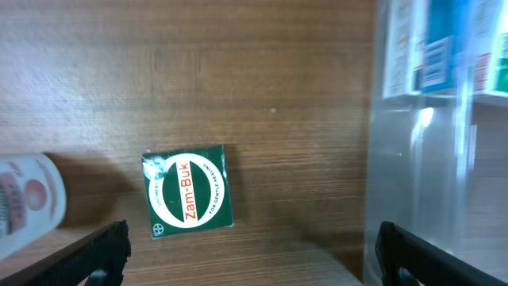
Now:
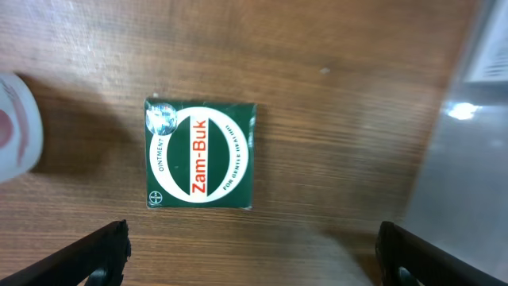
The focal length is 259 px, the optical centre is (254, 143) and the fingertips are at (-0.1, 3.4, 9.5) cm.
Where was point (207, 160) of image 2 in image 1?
[193, 192]
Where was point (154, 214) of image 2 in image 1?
[159, 246]
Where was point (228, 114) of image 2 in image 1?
[204, 155]
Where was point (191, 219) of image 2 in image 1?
[190, 246]
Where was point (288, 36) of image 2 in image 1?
[240, 91]
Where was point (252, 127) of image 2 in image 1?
[223, 162]
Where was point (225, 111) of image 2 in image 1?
[201, 154]
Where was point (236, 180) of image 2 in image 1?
[218, 204]
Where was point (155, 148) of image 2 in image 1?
[153, 190]
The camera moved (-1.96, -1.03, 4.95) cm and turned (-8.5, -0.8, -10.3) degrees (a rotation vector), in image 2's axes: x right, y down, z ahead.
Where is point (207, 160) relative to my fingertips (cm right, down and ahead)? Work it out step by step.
Match in image 1: (193, 192)
Lens distortion: small
Without the rotation = (193, 192) rotated by (8.5, 0.8, 10.3) degrees = (193, 142)
Shift in y = 142 - 160 = -18 px
Pixels from centre = 142 - 143 = -1 px
Depth = (focal length * move down - pixels from centre * move ahead) / shift = (259 * (-1.03) - (-1) * 4.95) / (-18) = (-266.77 - (-4.95)) / (-18) = -261.82 / (-18) = 14.5 cm
Right of the camera = (x - centre x) * depth / focal length = (207 - 254) * 14.5 / 259 = -2.6 cm
Down from the camera = (y - centre y) * depth / focal length = (160 - 143) * 14.5 / 259 = 1.0 cm
From the fingertips = (right, down, depth) - fingertips = (-2.6, 1.0, 14.5) - (-0.1, 3.4, 9.5) = (-2.5, -2.4, 5.0) cm
Would closing now pinch that exact spot? no
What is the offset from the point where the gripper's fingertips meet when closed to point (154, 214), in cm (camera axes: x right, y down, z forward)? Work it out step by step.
Match in image 1: (159, 246)
Lens distortion: small
Without the rotation = (159, 246) rotated by (8.5, 0.8, 10.3) degrees = (154, 186)
Shift in y = 186 - 214 = -28 px
Pixels from centre = 186 - 143 = 43 px
Depth = (focal length * move down - pixels from centre * move ahead) / shift = (259 * (-1.03) - 43 * 4.95) / (-28) = (-266.77 - 212.85) / (-28) = -479.62 / (-28) = 17.1 cm
Right of the camera = (x - centre x) * depth / focal length = (154 - 254) * 17.1 / 259 = -6.6 cm
Down from the camera = (y - centre y) * depth / focal length = (214 - 143) * 17.1 / 259 = 4.7 cm
From the fingertips = (right, down, depth) - fingertips = (-6.6, 4.7, 17.1) - (-0.1, 3.4, 9.5) = (-6.5, 1.3, 7.6) cm
Would closing now pinch that exact spot? no
